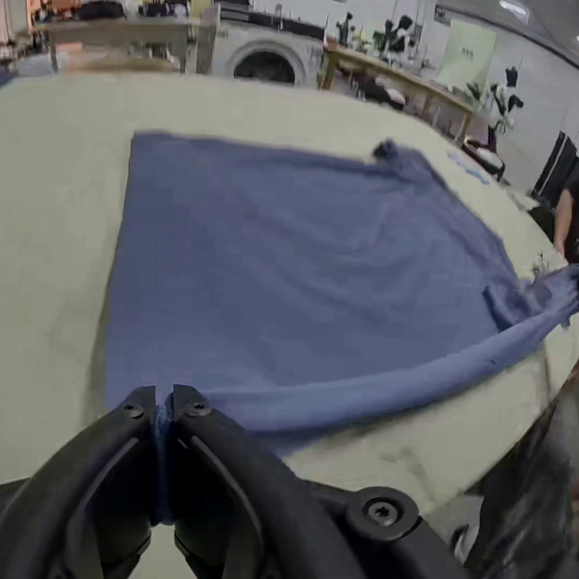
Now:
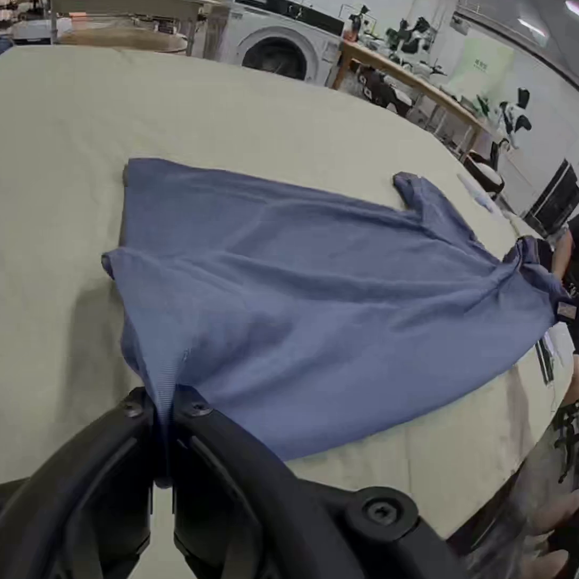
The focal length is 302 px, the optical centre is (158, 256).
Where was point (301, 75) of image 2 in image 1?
[291, 83]
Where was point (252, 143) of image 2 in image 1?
[239, 134]
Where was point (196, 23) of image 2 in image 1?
[187, 46]
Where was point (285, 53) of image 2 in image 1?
[276, 67]
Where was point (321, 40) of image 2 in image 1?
[305, 47]
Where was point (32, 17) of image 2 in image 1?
[32, 53]
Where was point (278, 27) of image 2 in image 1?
[263, 40]
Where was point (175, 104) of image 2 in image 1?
[168, 110]
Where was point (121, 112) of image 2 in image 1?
[120, 120]
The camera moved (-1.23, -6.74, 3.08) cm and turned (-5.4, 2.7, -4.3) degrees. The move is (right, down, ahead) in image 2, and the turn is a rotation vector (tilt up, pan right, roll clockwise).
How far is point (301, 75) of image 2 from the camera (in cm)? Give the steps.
Match in image 1: (291, 83)
Lens distortion: too large to triangulate
Estimated depth ≈ 128.3 cm
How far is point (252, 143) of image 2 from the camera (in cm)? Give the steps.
Match in image 1: (239, 134)
Lens distortion: too large to triangulate
Estimated depth ≈ 44.2 cm
